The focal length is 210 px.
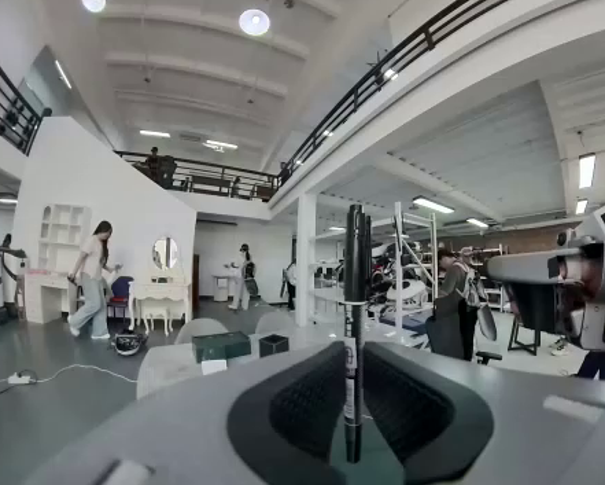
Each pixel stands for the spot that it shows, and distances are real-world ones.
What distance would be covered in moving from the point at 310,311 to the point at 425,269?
224.8 centimetres

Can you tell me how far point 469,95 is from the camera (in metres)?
1.08

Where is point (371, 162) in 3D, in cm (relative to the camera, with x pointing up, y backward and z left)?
(106.0, -250.2, -86.7)

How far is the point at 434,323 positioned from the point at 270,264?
6.06 m

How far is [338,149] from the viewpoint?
104.00 inches

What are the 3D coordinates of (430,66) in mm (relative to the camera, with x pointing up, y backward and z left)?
(1496, -1185, -968)

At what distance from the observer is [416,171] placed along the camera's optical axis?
2.79m

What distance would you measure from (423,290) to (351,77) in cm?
451.6

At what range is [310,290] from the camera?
3508 mm

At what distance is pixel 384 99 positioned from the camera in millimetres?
1702

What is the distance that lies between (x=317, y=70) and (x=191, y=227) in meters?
4.34

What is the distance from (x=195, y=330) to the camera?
127.3 cm

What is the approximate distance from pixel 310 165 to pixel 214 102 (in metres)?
5.68

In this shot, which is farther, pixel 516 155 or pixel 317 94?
pixel 317 94

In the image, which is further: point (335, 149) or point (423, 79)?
point (335, 149)

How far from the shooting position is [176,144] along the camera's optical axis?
7.74 meters

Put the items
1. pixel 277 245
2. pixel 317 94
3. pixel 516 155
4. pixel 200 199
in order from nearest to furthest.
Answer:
pixel 516 155 → pixel 317 94 → pixel 200 199 → pixel 277 245

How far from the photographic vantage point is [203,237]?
631.9cm

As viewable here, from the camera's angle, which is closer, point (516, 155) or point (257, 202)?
point (516, 155)

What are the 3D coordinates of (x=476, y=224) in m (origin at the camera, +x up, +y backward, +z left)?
(0.505, -4.330, -4.673)

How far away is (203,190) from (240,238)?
1847 millimetres

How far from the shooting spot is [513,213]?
404.0 centimetres

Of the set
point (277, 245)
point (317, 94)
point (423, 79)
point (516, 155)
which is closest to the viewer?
point (423, 79)
